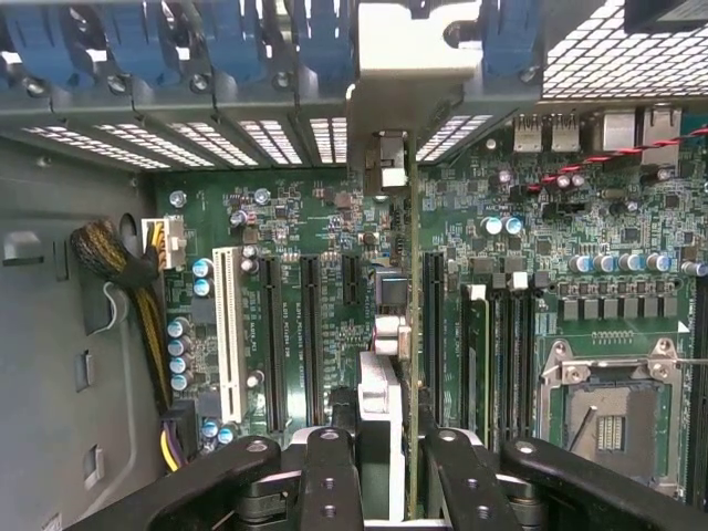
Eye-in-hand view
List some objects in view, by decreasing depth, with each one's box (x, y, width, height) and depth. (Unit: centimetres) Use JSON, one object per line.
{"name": "cylindrical capacitor", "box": [681, 261, 27, 17], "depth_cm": 21.6}
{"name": "cylindrical capacitor", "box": [646, 253, 25, 19], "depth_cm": 21.5}
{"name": "cylindrical capacitor", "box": [618, 253, 25, 19], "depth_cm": 21.5}
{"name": "cylindrical capacitor", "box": [593, 254, 22, 19], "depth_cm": 21.5}
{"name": "cylindrical capacitor", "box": [569, 256, 24, 18], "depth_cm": 21.5}
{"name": "cylindrical capacitor", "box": [167, 336, 24, 21], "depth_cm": 21.4}
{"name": "cylindrical capacitor", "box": [167, 316, 24, 23], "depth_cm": 21.4}
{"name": "cylindrical capacitor", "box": [481, 217, 21, 19], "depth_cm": 21.3}
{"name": "black expansion slot", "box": [423, 252, 22, 173], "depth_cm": 21.2}
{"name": "cylindrical capacitor", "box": [194, 279, 20, 19], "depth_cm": 21.2}
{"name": "black expansion slot", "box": [259, 257, 29, 174], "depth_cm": 21.2}
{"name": "white PCI slot", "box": [212, 248, 35, 176], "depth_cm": 21.1}
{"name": "black expansion slot", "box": [300, 256, 24, 170], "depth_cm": 21.1}
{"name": "cylindrical capacitor", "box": [191, 258, 23, 21], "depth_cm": 21.1}
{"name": "black yellow cable bundle", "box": [71, 220, 100, 195], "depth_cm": 14.9}
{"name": "blue plastic clip", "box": [293, 0, 61, 81], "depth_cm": 9.6}
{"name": "blue plastic clip", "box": [480, 0, 60, 76], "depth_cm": 9.3}
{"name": "blue plastic clip", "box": [101, 1, 80, 86], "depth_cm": 9.2}
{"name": "blue plastic clip", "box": [2, 6, 92, 84], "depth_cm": 9.2}
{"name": "blue plastic clip", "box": [199, 0, 67, 83], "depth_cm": 9.1}

